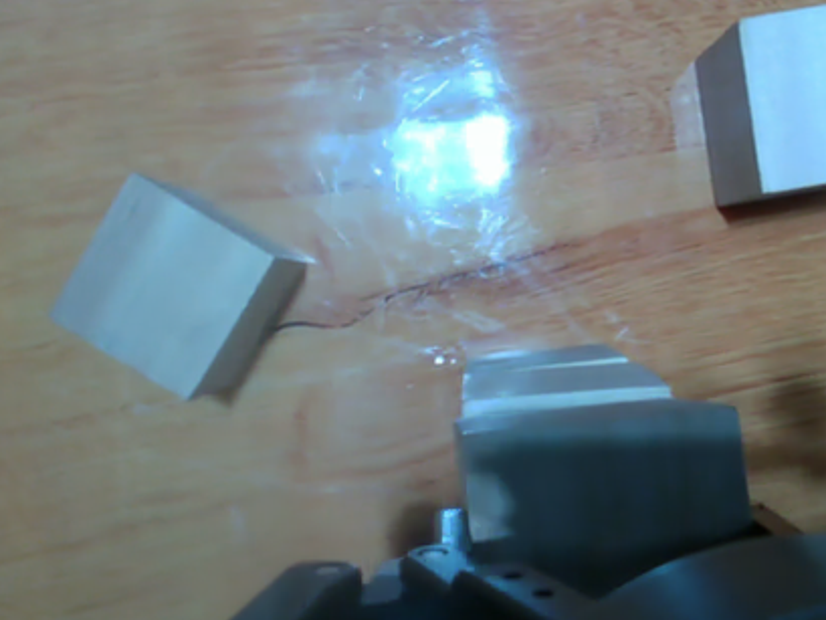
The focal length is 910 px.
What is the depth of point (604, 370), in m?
0.297
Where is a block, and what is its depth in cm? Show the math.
Position in the image: (180, 287)
Opposite edges: (131, 366), (223, 214)
Size in the image = sqrt((223 - 131)^2 + (366 - 214)^2) = 178 px
Physical size: about 6.3 cm
Distance from the camera = focal length * physical size / size in the image = 910 * 6.3 / 178 = 32.2 cm
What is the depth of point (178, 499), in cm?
38.4
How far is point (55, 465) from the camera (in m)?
0.384
